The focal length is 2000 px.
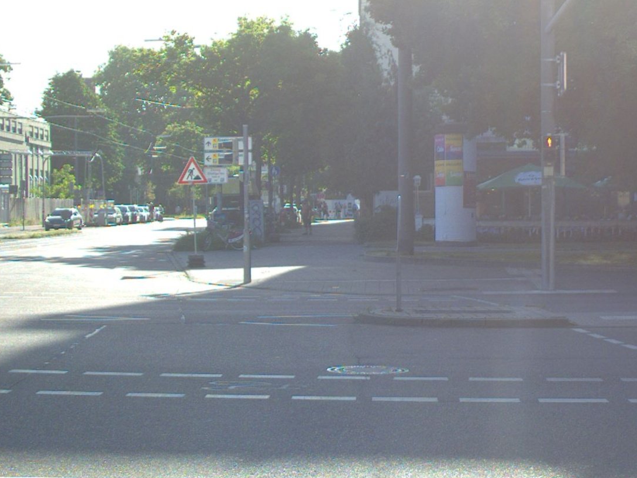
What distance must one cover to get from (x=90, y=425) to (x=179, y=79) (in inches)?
2573

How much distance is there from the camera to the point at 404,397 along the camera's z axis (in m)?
16.6

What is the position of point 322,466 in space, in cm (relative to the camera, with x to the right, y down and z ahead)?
(2, 138, 1219)

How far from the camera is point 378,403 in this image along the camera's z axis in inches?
638

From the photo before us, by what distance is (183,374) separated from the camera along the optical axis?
60.4ft

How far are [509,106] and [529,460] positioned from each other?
33.2 metres

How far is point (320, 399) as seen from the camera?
1641 cm

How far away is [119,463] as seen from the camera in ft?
40.5

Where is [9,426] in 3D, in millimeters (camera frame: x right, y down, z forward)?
(-2171, 1309, 14166)

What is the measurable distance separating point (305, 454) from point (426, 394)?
4.32 metres

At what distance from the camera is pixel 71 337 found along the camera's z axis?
2254 centimetres

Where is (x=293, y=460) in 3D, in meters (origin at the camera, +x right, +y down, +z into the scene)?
(-0.15, 1.37, 12.49)

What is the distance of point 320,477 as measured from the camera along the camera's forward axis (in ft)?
38.7

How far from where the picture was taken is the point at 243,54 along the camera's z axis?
254 ft

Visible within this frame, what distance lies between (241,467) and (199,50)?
2663 inches

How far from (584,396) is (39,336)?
794 centimetres

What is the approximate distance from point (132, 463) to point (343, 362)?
7662 mm

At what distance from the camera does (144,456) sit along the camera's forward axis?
41.6ft
